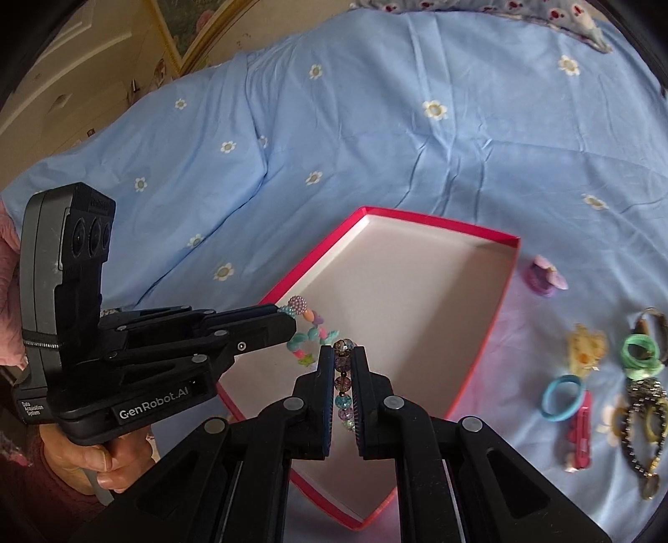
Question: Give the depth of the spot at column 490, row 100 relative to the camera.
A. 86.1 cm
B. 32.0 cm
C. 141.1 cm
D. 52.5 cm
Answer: B

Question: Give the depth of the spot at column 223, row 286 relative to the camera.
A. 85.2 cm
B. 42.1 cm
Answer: B

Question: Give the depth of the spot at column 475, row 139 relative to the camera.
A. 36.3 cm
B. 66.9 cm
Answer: A

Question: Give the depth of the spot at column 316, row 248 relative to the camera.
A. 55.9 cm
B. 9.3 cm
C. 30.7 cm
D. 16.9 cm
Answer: C

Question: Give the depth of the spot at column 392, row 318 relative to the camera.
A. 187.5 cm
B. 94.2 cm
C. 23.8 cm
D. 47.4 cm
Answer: C

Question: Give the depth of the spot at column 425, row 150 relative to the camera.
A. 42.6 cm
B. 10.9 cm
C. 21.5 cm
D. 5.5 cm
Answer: A

